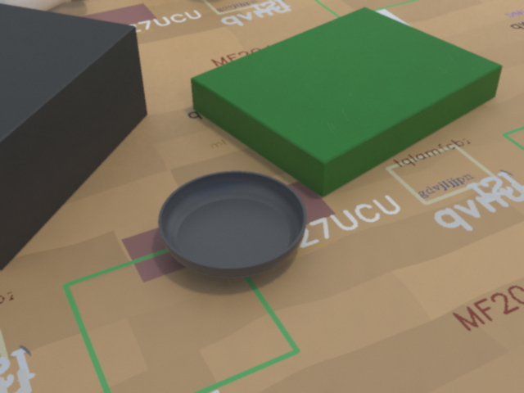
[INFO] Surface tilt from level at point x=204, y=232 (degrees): 0 deg
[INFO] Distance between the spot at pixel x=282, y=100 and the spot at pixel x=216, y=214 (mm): 86mm
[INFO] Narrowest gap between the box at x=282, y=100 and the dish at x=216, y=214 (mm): 20mm
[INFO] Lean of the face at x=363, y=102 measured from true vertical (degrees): 90 deg
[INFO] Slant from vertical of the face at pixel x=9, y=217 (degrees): 0 deg
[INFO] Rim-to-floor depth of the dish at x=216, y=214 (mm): 12mm
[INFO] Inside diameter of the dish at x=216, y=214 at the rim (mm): 68mm
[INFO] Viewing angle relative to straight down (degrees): 51 deg
